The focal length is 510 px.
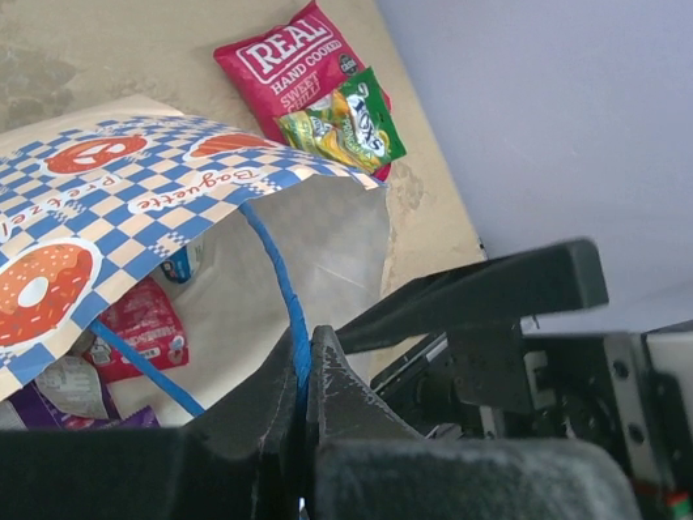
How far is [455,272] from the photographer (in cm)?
21.6

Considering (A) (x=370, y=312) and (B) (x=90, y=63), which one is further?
(B) (x=90, y=63)

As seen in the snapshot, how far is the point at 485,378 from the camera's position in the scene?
0.22 metres

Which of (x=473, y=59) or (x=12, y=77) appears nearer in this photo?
(x=12, y=77)

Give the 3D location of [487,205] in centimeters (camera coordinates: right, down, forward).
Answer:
(23.4, -9.0, 84.8)

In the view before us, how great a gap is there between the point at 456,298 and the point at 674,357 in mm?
68

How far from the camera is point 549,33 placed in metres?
0.68

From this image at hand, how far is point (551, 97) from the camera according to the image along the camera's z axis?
0.71 metres

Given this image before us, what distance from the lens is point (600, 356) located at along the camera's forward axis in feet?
0.57

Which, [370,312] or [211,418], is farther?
[370,312]

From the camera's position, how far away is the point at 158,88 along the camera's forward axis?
53.1 cm

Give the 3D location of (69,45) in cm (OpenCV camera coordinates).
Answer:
(-26.9, -20.9, 48.1)

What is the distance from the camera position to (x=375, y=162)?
0.64 metres

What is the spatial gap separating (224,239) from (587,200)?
535 mm

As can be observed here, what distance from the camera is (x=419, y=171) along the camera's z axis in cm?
76.9

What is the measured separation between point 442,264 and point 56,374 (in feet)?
1.75

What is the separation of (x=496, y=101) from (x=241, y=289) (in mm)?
521

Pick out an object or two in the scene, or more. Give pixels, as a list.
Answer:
- paper bag [110, 194]
- blue cord handle [277, 259]
